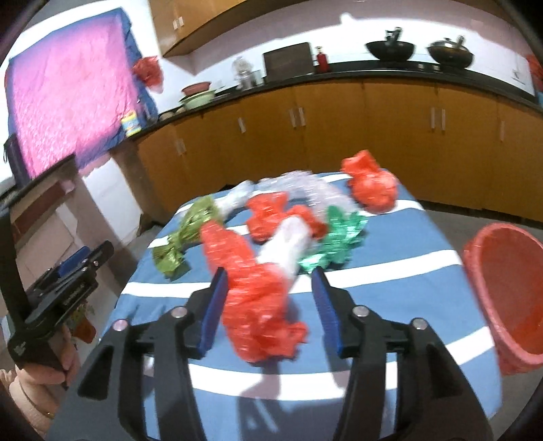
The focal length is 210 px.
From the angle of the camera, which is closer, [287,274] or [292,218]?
[287,274]

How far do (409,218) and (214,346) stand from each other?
338 mm

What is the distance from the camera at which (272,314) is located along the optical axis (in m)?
0.161

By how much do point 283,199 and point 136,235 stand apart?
179.4cm

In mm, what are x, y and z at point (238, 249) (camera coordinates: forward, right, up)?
(188, -29, -25)

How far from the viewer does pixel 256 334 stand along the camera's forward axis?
0.517 feet

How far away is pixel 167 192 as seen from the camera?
1289 mm

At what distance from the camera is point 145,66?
119.9 cm

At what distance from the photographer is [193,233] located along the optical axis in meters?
0.363

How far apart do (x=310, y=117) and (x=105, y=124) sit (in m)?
1.557

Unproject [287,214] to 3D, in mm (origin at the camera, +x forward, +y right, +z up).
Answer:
(298, 25, 10)

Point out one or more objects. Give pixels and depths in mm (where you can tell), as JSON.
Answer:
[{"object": "red woven plastic basket", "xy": [506, 292]}, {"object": "shiny emerald-green wrapper", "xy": [336, 237], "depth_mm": 265}, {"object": "white plastic wad", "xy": [288, 248], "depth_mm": 250}, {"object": "clear crinkled film", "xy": [312, 187]}, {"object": "long crumpled red plastic bag", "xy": [251, 292], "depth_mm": 166}]

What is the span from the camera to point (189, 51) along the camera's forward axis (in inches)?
60.18

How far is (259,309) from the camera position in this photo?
160mm

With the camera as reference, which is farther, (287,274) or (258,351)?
(287,274)

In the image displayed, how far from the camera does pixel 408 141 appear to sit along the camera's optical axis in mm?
817

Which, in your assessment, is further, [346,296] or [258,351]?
[258,351]

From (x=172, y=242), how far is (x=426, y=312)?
402 millimetres
